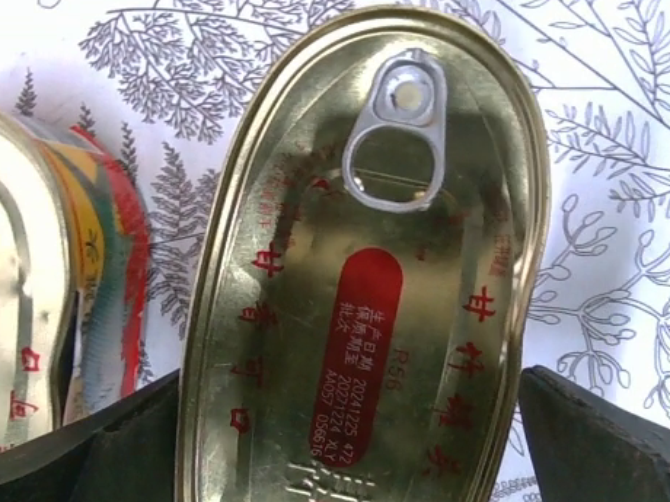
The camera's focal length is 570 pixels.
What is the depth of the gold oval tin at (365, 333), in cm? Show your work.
True size ≈ 6.8 cm
Edges: (192, 302), (519, 361)
Size in pixels = √((519 − 192)² + (361 − 302)²) = 332 px
Depth = focal length × true size / size in pixels = 570 × 6.8 / 332 = 11.7 cm
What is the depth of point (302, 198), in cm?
11.5
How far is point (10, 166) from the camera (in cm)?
12.1
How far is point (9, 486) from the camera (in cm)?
7.4
